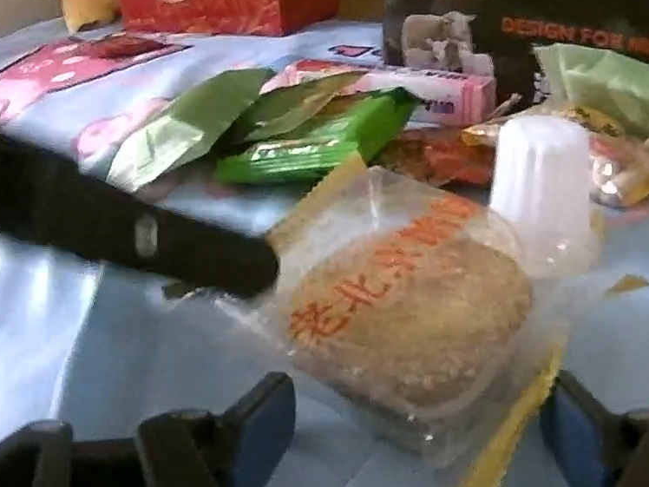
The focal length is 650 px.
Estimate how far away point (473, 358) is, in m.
0.130
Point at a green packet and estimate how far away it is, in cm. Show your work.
Pixel: (361, 123)
Edge pixels: (217, 178), (417, 107)
Size in the image = √((417 - 217)² + (178 - 107)²) = 212 px
Real size ≈ 9.0 cm
Distance from the camera = focal length · real size / size in the image = 650 · 9.0 / 212 = 27.6 cm
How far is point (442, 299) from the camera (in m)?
0.141
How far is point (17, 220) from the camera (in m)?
0.087
